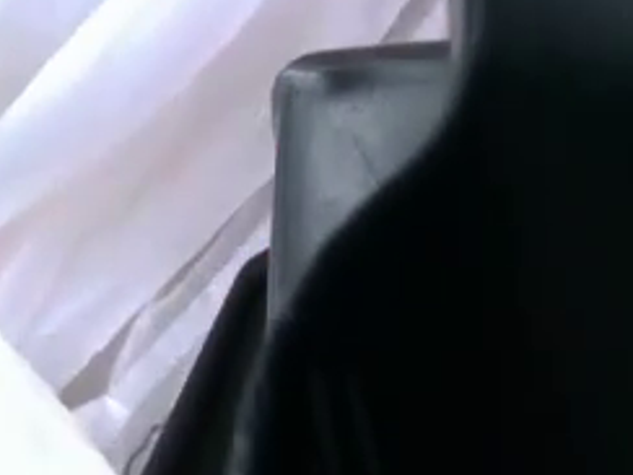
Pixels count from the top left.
Q1. What distance is the spot at <6, 99> from the camera at?
a: 0.224 metres b: 0.932 metres c: 0.109 metres d: 0.456 metres
A1. a

Q2. What distance is the spot at <6, 206> from the camera at?
a: 0.225 metres b: 0.464 metres c: 0.156 metres d: 0.323 metres
A2. a

Q3. What distance is the spot at <136, 29> from the camera at?
a: 0.219 metres b: 0.468 metres c: 0.103 metres
A3. a

Q4. What distance is the spot at <45, 50> from the camera at?
a: 1.000 metres b: 0.367 metres c: 0.606 metres d: 0.222 metres
A4. d

